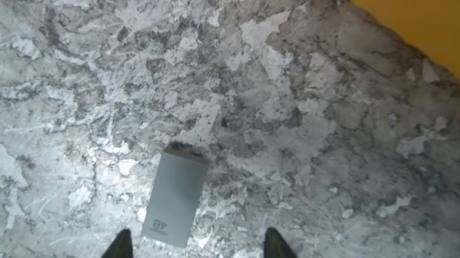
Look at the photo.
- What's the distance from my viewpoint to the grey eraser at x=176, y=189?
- Around 13.4 cm.
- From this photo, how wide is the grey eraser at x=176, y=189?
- It measures about 2.5 cm.
